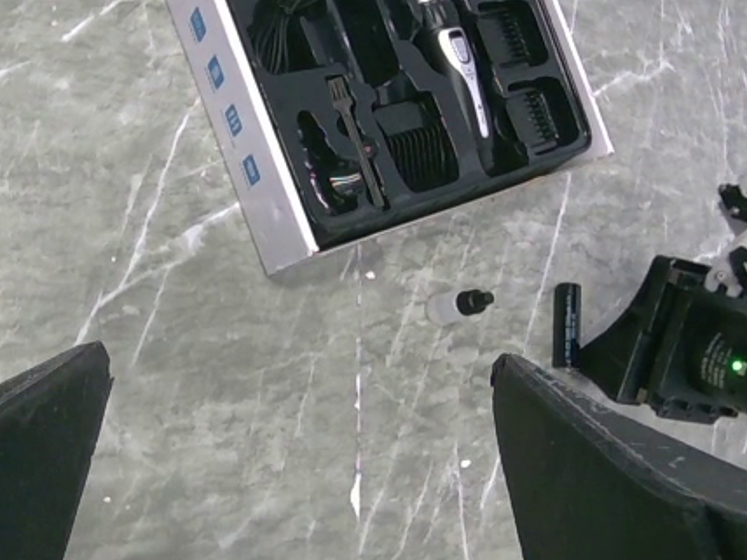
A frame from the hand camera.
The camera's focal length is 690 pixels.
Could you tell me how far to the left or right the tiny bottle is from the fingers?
9 centimeters right
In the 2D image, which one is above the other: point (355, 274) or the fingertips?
point (355, 274)
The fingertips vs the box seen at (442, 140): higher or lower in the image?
lower
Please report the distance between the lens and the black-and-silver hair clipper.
45 centimeters
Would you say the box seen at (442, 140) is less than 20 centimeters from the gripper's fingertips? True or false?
false
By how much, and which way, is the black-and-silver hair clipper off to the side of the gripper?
8 centimeters right
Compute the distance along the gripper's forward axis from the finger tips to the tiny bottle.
20 centimeters
